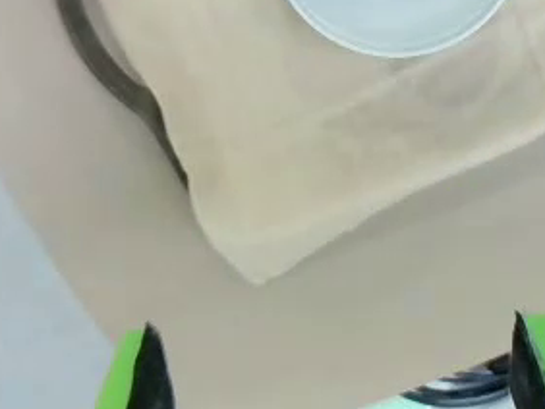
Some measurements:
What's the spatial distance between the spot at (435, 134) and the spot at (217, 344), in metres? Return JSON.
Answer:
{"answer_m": 0.202}
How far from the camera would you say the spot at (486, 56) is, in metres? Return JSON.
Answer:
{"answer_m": 0.349}
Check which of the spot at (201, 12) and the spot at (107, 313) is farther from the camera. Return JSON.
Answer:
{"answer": "spot at (107, 313)"}
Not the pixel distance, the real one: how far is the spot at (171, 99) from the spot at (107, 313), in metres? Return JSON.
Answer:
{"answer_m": 0.162}
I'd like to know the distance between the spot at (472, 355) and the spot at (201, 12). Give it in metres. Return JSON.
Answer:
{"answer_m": 0.278}
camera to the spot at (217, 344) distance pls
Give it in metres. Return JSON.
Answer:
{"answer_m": 0.457}
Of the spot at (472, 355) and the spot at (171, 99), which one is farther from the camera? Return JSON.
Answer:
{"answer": "spot at (472, 355)"}
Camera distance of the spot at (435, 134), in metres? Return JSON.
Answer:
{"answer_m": 0.363}
